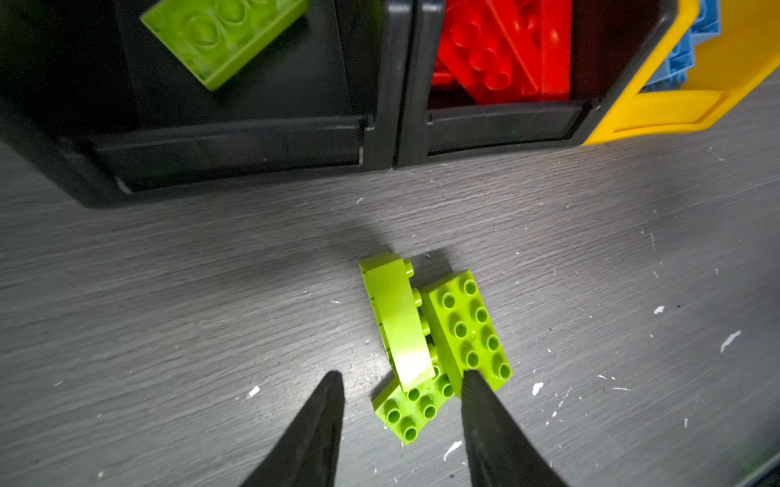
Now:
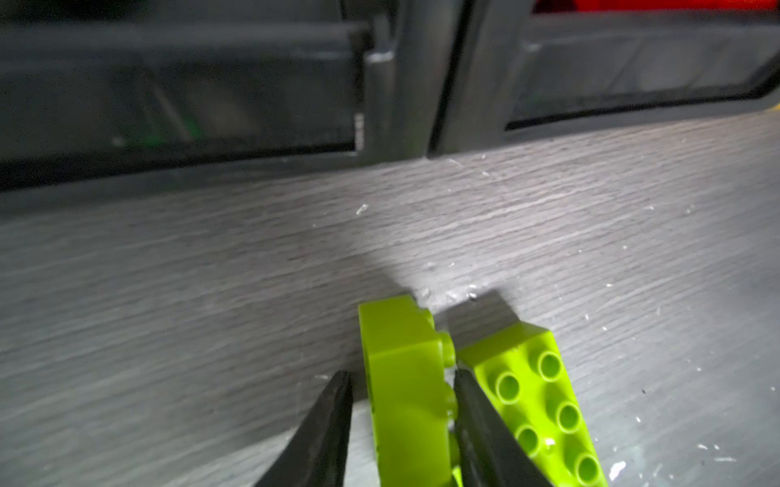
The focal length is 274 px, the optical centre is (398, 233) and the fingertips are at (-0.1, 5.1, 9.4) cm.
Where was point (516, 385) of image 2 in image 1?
[453, 300]
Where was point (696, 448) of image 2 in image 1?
[597, 377]
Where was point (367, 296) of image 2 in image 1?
[363, 252]
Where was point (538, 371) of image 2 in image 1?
[464, 290]
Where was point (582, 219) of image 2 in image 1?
[495, 210]
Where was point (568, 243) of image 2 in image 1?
[487, 225]
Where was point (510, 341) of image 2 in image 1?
[449, 278]
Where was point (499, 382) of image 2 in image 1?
[444, 298]
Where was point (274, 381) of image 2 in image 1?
[307, 302]
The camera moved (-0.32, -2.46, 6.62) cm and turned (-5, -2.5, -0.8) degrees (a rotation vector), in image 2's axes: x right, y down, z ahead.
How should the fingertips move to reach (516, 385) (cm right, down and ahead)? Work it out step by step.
Same point in image 1: (453, 300)
Lens distortion: small
Corrected for the turn = (453, 300) rotated by (5, 2.5, 0.8) degrees = (464, 276)
Disparity in y = 276 - 385 = -109 px
Pixels from centre = 276 - 233 = 43 px
Depth = (focal length * move down - pixels from centre * move ahead) / disparity = (274 * (-2.46) - 43 * 6.62) / (-109) = (-674.04 - 284.66) / (-109) = -958.7 / (-109) = 8.8 cm
Right of the camera ≈ 3.8 cm
Down from the camera ≈ 4.6 cm
From the fingertips = (right, down, depth) - fingertips = (3.8, 4.6, 8.8) - (-0.1, 5.1, 9.4) = (3.9, -0.5, -0.6) cm
Between the fingers? maybe
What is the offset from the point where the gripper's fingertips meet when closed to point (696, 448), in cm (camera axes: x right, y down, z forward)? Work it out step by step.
Same point in image 1: (597, 377)
Lens distortion: small
Corrected for the turn = (597, 377) rotated by (5, 2.5, 0.8) degrees = (605, 355)
Disparity in y = 355 - 448 = -93 px
Pixels from centre = 355 - 233 = 122 px
Depth = (focal length * move down - pixels from centre * move ahead) / disparity = (274 * (-2.46) - 122 * 6.62) / (-93) = (-674.04 - 807.64) / (-93) = -1481.68 / (-93) = 15.9 cm
Right of the camera ≈ 17.3 cm
Down from the camera ≈ 11.8 cm
From the fingertips = (right, down, depth) - fingertips = (17.3, 11.8, 15.9) - (-0.1, 5.1, 9.4) = (17.4, 6.7, 6.5) cm
Between the fingers? no
